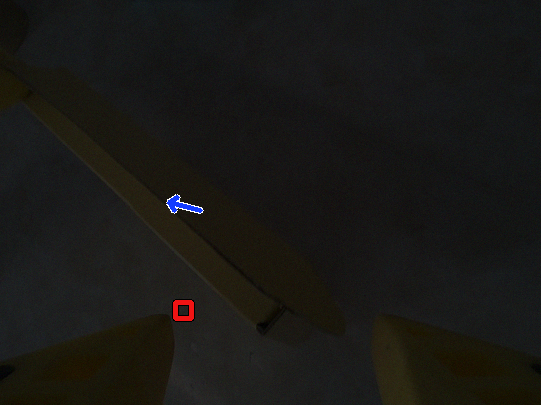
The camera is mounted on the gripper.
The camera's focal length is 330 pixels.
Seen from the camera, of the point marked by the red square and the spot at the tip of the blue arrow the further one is the point marked by the red square.
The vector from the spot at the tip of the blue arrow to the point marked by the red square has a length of 0.168 metres.
